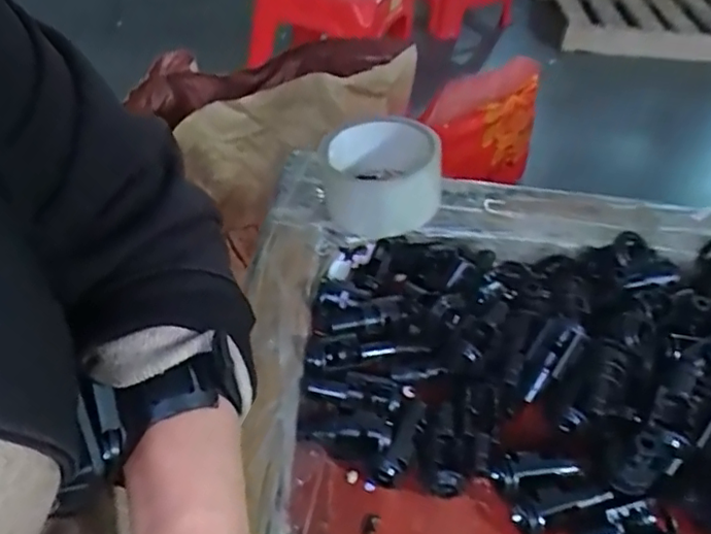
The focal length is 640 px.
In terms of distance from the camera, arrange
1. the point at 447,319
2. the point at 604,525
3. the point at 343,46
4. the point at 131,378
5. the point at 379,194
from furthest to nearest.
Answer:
the point at 343,46 → the point at 379,194 → the point at 447,319 → the point at 604,525 → the point at 131,378

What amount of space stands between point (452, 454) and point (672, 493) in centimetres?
11.8

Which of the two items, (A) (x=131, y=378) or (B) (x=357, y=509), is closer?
(A) (x=131, y=378)

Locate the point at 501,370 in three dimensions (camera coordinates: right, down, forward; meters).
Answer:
(0.085, 0.060, 0.372)

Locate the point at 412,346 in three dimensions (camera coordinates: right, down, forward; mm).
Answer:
(36, 50, 401)

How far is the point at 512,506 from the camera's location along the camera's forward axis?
343mm

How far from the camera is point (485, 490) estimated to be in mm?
355

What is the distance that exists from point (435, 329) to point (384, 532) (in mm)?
122

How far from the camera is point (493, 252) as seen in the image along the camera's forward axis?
482 millimetres

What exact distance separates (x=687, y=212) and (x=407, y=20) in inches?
54.39

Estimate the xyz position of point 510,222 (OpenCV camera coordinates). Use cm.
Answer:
(11.6, -3.4, 47.9)

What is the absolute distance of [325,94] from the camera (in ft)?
2.464

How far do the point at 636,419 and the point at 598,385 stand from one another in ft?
0.091

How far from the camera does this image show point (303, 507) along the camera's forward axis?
342 mm

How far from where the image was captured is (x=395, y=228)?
46.2cm

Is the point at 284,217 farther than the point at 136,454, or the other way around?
the point at 284,217

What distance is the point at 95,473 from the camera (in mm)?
252

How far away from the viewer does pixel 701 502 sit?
34.2 cm

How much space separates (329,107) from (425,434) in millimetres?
485

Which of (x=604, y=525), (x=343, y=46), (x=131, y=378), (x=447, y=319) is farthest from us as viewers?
(x=343, y=46)

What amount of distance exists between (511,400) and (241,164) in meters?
0.522

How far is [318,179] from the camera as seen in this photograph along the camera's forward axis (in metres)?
0.513

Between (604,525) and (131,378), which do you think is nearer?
(131,378)
